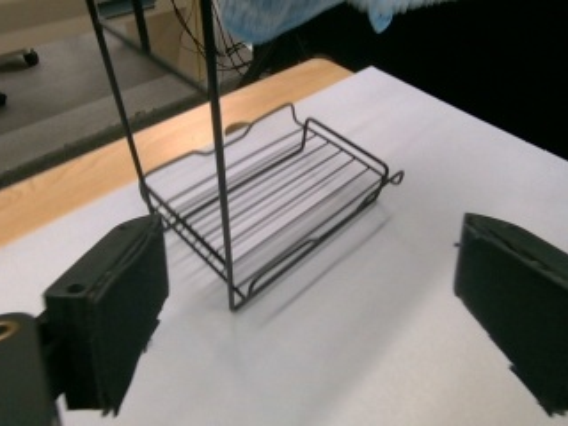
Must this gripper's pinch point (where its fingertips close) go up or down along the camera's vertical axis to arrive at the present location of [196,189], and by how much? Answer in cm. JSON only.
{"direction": "up", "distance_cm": 3.2}

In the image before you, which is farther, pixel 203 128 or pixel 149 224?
pixel 203 128

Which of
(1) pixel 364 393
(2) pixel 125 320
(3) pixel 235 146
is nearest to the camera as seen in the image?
(2) pixel 125 320

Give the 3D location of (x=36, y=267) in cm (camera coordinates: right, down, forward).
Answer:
(-20.8, 4.5, 31.4)

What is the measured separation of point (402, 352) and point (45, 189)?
383mm

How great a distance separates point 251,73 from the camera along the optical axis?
1.444 meters

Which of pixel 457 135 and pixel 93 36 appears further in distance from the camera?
pixel 93 36

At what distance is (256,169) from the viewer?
42.2cm

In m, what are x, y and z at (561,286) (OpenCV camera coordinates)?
(0.047, 0.013, 0.067)

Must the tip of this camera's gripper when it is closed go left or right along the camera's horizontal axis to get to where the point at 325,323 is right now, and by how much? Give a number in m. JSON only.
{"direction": "right", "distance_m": 0.027}

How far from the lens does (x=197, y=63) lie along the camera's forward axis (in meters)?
1.635

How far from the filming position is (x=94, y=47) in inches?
72.95

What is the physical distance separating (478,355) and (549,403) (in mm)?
260

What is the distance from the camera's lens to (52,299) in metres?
0.061

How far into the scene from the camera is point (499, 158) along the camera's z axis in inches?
18.75

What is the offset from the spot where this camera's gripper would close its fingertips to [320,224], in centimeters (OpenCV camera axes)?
(2.9, 0.4, 26.3)

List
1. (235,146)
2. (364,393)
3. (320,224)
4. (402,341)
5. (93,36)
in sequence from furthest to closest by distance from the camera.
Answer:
(93,36) > (235,146) > (320,224) > (402,341) > (364,393)

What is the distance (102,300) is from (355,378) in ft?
0.827

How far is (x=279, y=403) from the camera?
0.261 meters

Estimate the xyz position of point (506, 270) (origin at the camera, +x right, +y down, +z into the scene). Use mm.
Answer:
(45, 12, 78)

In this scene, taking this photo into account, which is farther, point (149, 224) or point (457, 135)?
point (457, 135)

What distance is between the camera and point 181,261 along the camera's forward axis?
1.089 ft

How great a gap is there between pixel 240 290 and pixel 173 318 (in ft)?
0.190

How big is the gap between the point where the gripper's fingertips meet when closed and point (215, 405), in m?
0.194

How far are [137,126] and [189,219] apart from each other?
4.028 ft

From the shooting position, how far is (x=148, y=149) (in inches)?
18.02

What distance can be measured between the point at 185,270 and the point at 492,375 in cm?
25.2
